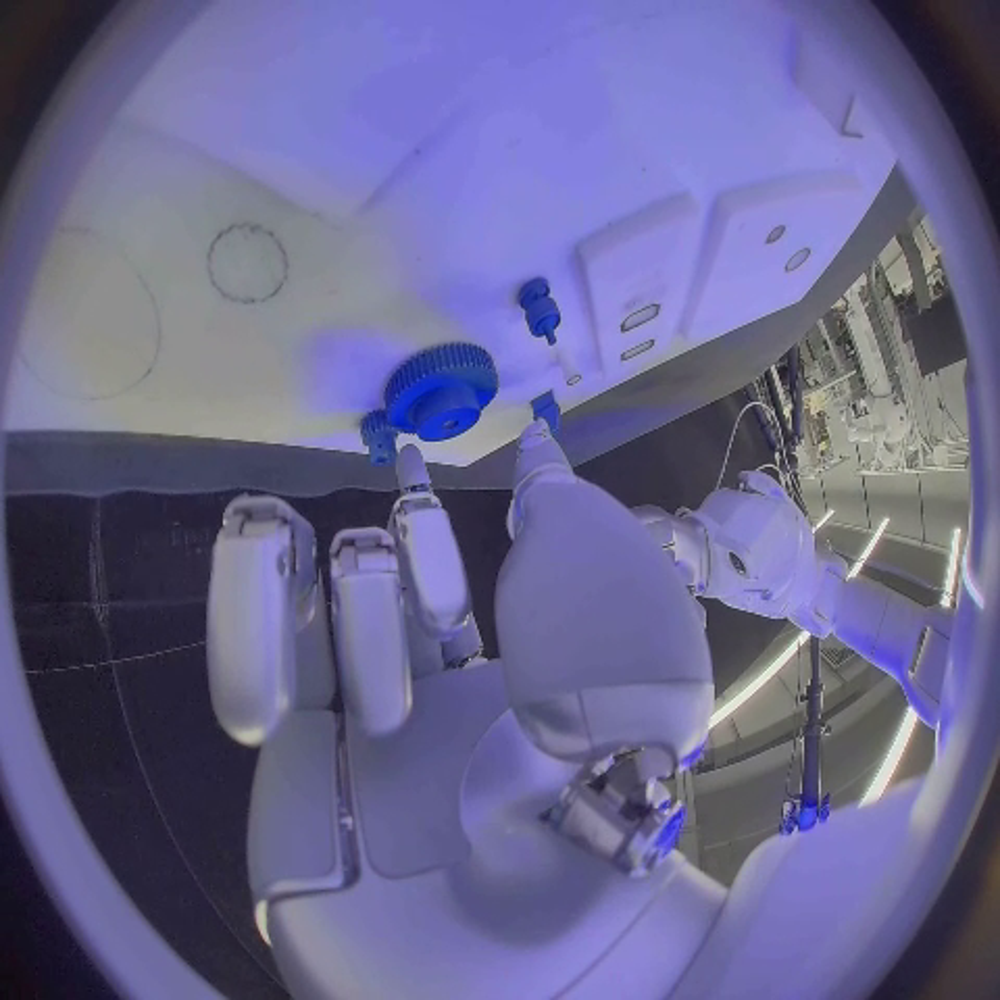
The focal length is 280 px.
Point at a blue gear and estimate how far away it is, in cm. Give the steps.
Pixel: (438, 394)
Edges: (441, 346), (441, 438)
Apparent size = 438 − 346 = 92 px
Actual size ≈ 4.3 cm
Distance from the camera = focal length × actual size / apparent size = 280 × 4.3 / 92 = 13.1 cm
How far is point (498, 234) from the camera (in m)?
0.08
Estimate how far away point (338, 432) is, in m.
0.15
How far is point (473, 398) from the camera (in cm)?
14.1
